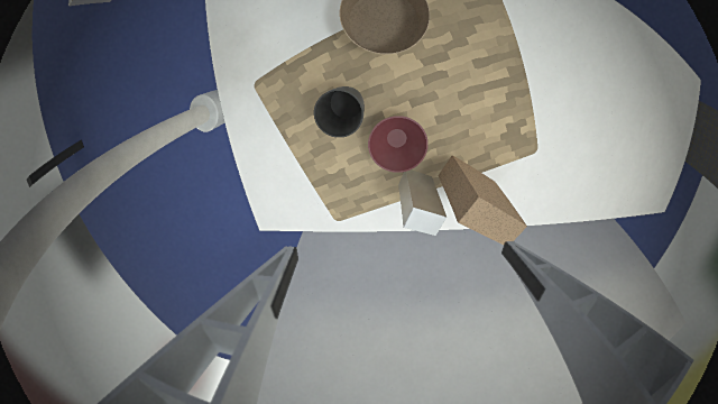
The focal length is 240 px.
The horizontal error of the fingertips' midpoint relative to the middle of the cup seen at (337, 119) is 7.7 centimetres.
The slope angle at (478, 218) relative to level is 0 degrees.
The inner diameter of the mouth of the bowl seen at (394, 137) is 10.6 centimetres.
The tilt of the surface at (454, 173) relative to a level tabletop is 90 degrees.
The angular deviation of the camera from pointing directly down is 34 degrees.
